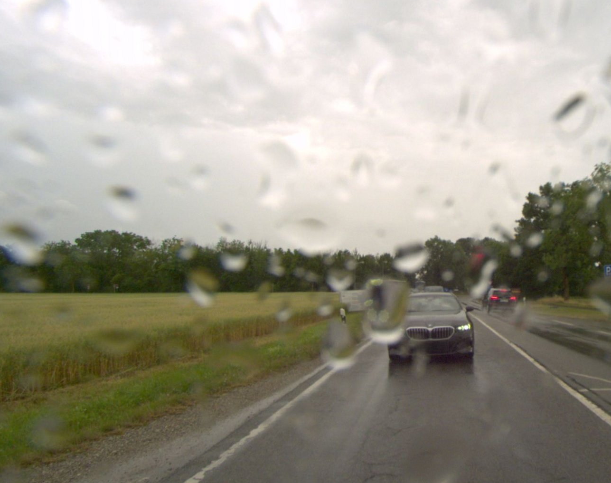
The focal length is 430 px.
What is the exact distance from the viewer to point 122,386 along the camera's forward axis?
969 centimetres

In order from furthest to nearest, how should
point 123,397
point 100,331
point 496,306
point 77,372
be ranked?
point 496,306 → point 100,331 → point 77,372 → point 123,397

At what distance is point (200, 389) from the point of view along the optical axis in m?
7.52

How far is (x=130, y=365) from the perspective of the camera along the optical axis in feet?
38.5

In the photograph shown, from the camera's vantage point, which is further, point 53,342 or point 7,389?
point 53,342

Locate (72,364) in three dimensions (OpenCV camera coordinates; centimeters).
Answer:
(-444, 254, 1016)

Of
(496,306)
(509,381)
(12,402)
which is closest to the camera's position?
(509,381)

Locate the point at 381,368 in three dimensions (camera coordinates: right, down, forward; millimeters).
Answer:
(1636, 2688, 8897)

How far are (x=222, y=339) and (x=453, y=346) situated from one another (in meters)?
9.24

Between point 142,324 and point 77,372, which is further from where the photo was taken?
point 142,324

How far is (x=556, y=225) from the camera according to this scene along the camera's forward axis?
42320 mm

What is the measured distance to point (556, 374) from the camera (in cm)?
694

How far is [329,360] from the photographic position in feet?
34.3

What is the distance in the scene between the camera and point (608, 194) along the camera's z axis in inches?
1174

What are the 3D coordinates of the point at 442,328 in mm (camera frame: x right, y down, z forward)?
(2737, 1706, 8144)

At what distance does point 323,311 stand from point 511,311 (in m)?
11.8

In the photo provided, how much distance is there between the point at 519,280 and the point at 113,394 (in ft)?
190

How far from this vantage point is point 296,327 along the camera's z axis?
2248 cm

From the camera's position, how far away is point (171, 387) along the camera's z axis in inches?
321

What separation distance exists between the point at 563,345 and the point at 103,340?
1185cm

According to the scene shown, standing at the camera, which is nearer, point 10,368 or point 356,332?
point 10,368

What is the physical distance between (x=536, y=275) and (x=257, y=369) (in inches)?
2169

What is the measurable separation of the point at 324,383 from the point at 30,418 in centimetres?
440
